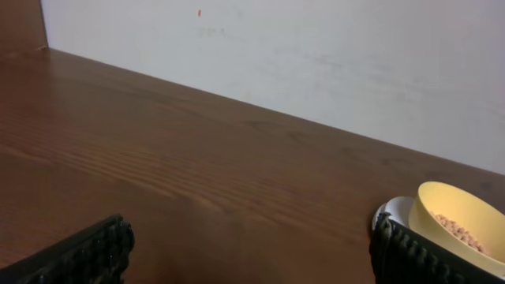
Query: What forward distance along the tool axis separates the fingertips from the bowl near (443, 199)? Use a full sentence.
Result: Moving straight along its axis, the tool tip reaches the level of the bowl near (443, 199) after 19.8 centimeters.
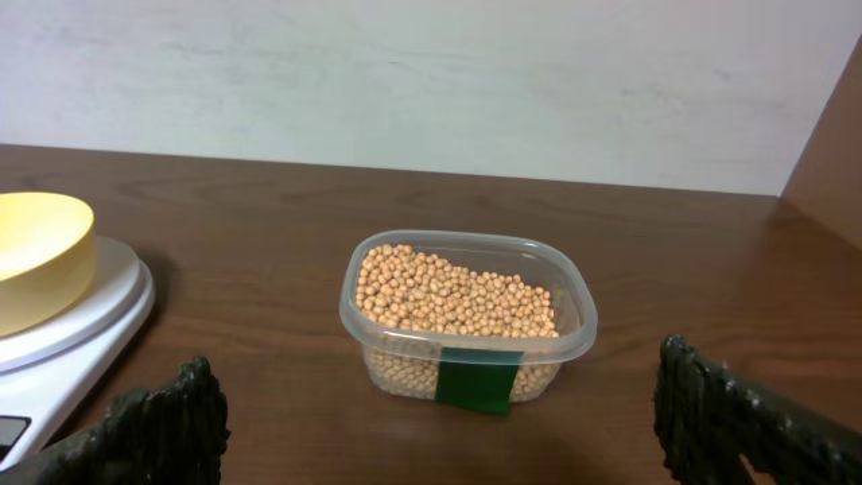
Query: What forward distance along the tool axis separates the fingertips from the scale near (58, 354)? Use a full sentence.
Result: Moving straight along its axis, the tool tip reaches the level of the scale near (58, 354) after 14.1 centimeters.
